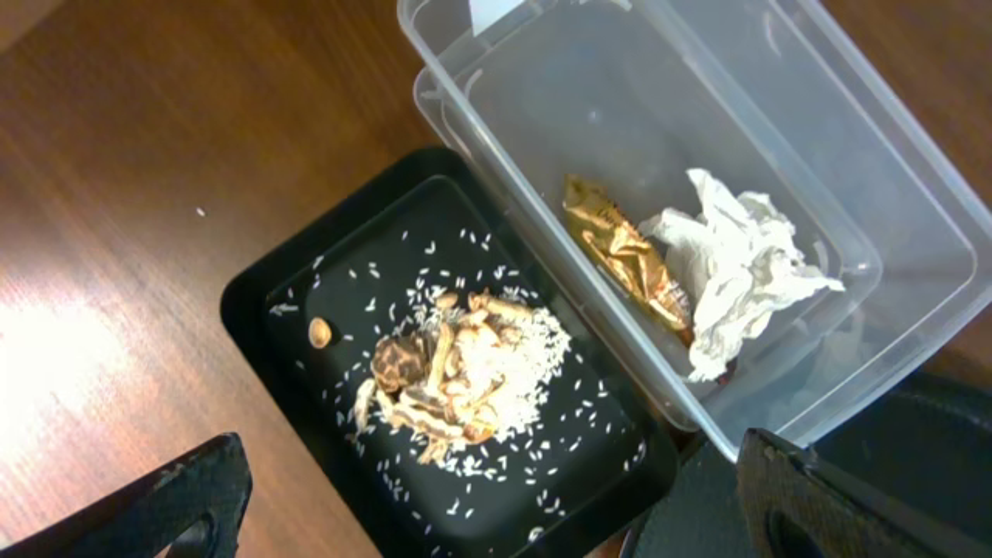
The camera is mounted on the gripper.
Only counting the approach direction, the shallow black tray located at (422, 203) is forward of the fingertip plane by 28 cm.
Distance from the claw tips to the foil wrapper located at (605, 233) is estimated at 26 cm.
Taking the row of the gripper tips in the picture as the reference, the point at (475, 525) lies below it.
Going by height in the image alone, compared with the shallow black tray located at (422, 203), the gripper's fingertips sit lower.
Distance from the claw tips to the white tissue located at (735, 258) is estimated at 27 cm.
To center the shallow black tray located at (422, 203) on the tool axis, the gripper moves 5 cm to the left and 4 cm down.
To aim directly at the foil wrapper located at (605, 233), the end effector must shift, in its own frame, down.
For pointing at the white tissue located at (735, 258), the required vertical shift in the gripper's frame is down.
